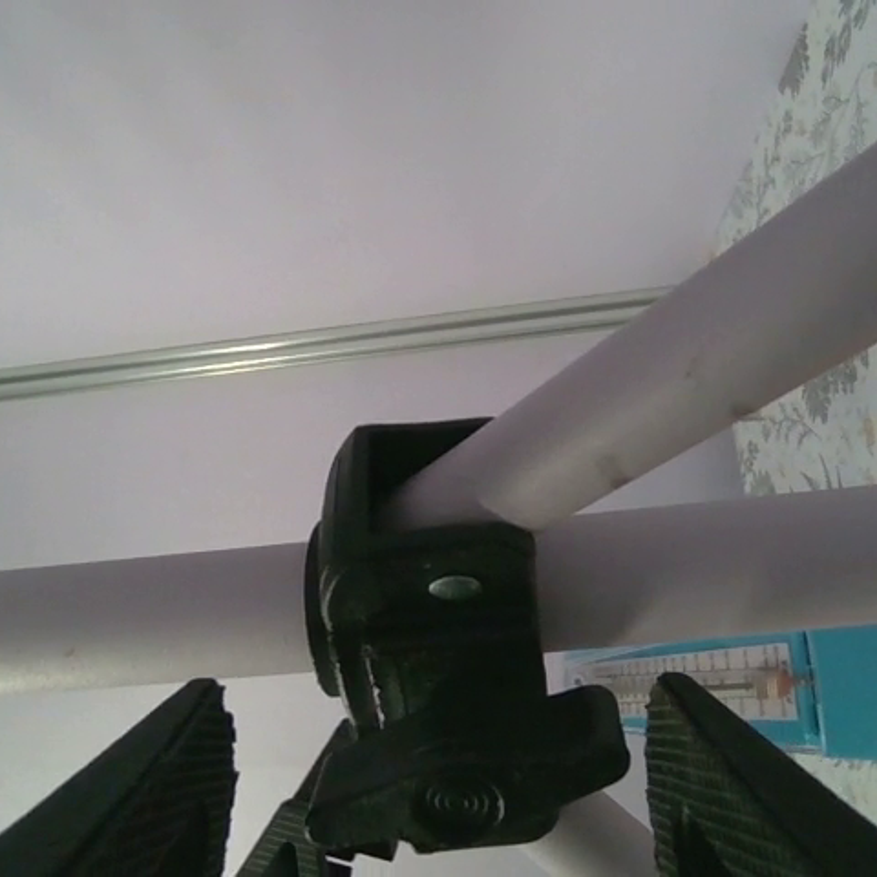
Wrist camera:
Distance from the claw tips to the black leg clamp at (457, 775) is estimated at 0.8 cm.
